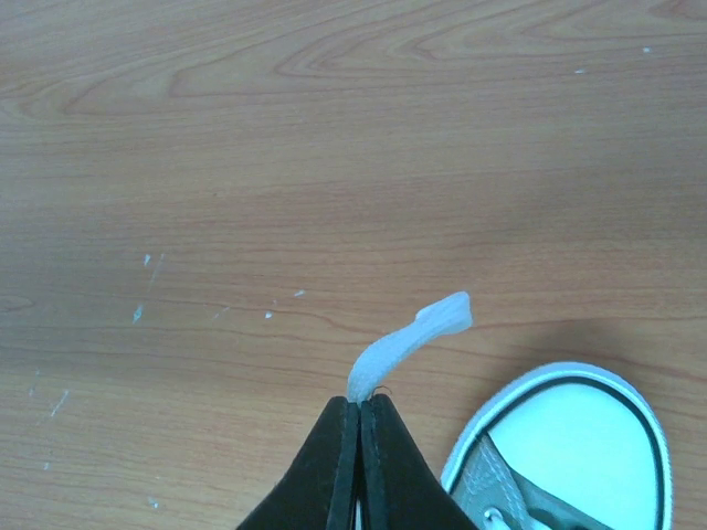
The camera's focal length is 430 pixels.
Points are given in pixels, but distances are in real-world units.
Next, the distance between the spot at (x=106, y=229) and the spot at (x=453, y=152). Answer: 25.9cm.
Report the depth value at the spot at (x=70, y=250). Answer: 33.1cm.
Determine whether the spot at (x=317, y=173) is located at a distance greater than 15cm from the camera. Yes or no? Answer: Yes.
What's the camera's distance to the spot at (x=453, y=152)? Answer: 26.2cm.
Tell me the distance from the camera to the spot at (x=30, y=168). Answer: 36.2cm.
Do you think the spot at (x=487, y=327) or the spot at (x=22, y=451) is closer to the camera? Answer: The spot at (x=487, y=327).
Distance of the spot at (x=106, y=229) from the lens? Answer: 32.5cm.
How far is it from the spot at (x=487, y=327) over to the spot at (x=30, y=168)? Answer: 38.7cm.
